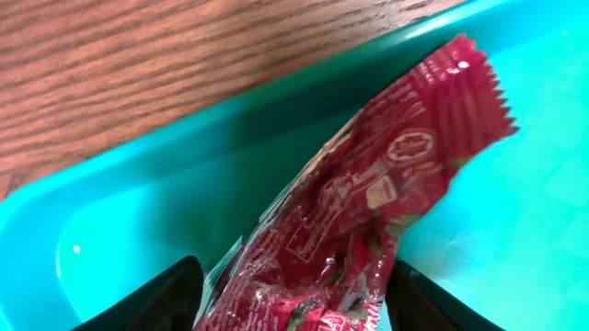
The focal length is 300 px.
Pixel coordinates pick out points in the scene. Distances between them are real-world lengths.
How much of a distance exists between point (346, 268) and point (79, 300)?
0.12 m

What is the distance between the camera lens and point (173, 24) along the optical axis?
9.0 cm

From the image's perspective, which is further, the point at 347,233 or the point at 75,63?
the point at 75,63

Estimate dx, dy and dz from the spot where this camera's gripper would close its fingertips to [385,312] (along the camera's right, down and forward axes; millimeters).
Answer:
(32, 16, 6)

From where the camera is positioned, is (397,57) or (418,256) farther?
(418,256)

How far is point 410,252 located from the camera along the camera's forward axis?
96 millimetres

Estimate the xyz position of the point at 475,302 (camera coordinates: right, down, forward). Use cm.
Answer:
(6.0, 4.5, 9.8)

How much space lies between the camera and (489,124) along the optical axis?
0.190ft

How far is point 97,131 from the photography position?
0.339ft

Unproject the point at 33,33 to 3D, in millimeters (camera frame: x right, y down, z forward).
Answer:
(-86, -44, 97)

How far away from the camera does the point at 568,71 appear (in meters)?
0.07

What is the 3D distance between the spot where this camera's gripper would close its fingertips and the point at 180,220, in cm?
4.3

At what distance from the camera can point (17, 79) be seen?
0.10 m

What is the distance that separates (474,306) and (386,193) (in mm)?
67

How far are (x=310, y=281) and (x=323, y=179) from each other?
0.03m

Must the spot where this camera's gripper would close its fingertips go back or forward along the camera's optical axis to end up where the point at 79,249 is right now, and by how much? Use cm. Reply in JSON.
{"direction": "forward", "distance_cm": 2.1}

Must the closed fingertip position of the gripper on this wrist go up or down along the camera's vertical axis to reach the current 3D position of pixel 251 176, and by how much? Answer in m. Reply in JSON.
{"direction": "up", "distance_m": 0.031}

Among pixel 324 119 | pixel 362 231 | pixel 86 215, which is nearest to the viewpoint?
pixel 362 231

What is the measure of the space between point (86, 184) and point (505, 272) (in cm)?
13.7

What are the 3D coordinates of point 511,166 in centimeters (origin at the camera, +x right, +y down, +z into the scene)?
(6.1, 0.0, 8.4)

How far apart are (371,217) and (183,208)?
0.221ft

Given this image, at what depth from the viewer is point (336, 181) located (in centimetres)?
6.9

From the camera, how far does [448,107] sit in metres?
0.06

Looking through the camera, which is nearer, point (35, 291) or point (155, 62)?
point (155, 62)

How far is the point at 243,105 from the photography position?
77 mm

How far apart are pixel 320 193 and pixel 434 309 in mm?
36

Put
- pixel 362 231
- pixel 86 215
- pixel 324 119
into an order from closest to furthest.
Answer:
pixel 362 231, pixel 324 119, pixel 86 215
